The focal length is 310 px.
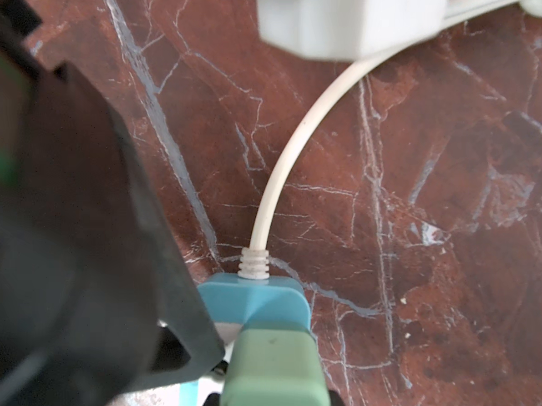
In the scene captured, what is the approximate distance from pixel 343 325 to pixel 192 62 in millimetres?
141

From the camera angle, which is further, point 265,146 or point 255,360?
point 265,146

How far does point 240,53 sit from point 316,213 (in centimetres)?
8.3

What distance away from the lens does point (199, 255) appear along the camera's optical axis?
0.147 m

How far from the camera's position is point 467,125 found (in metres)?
0.156

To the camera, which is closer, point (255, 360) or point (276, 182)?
point (255, 360)

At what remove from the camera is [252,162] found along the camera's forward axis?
0.153 meters

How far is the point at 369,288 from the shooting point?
0.481 feet

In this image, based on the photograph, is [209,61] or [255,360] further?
[209,61]

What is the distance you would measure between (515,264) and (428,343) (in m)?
0.056

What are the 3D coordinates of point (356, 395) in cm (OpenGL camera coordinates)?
(4.1, -8.6, -14.1)

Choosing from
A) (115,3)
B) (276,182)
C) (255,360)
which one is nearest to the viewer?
(255,360)

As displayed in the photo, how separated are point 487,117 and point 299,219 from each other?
0.105 meters

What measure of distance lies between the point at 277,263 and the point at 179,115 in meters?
0.084

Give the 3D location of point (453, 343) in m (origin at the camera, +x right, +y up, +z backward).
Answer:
(0.088, -0.064, -0.144)

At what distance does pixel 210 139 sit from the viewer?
15.4 centimetres

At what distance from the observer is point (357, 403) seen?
0.460 ft

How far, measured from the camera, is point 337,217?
0.150m

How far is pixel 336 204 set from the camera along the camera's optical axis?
15.1 cm

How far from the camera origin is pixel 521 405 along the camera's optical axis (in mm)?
141

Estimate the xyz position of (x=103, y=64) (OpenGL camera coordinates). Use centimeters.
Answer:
(-8.3, 6.3, -15.7)

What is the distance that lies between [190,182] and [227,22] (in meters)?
0.077

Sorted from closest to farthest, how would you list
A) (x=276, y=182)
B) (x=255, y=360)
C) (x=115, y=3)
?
(x=255, y=360), (x=276, y=182), (x=115, y=3)
